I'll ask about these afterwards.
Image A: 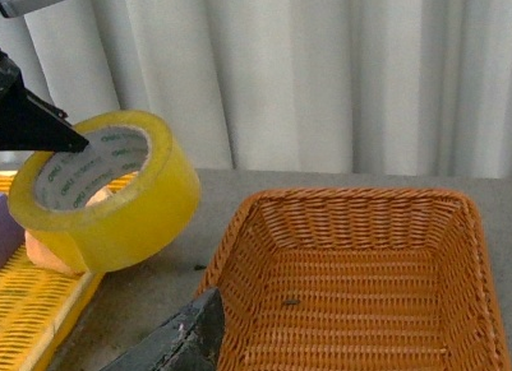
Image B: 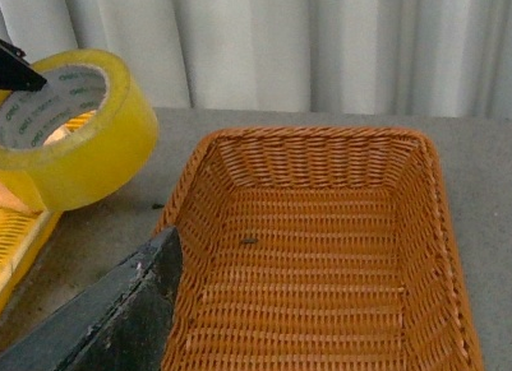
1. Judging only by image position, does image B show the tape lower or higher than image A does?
Higher
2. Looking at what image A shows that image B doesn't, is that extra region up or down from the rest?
Up
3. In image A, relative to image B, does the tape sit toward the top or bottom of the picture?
Bottom
